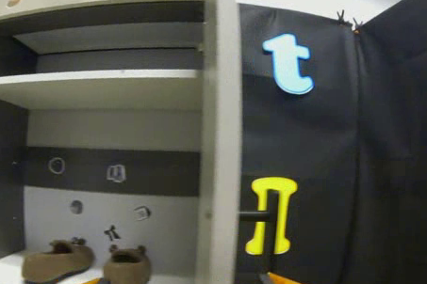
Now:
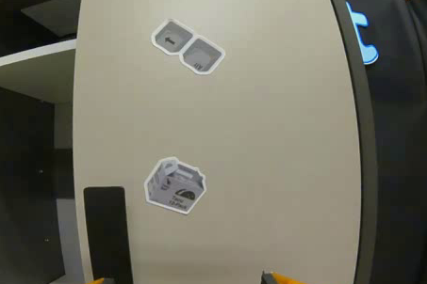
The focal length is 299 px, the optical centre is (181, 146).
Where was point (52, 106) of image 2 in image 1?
[27, 112]
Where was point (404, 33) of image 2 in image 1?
[346, 65]
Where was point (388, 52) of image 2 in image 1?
[325, 83]
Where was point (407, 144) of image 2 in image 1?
[332, 165]
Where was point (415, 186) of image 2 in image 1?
[337, 202]
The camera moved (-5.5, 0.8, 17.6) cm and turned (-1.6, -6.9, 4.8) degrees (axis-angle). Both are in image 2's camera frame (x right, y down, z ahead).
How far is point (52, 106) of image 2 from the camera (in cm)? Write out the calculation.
In image 1: (27, 112)
Lens distortion: too large to triangulate
Estimated depth ≈ 63.0 cm
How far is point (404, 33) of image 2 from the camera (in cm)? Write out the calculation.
In image 1: (346, 65)
Lens distortion: too large to triangulate
Estimated depth ≈ 84.4 cm
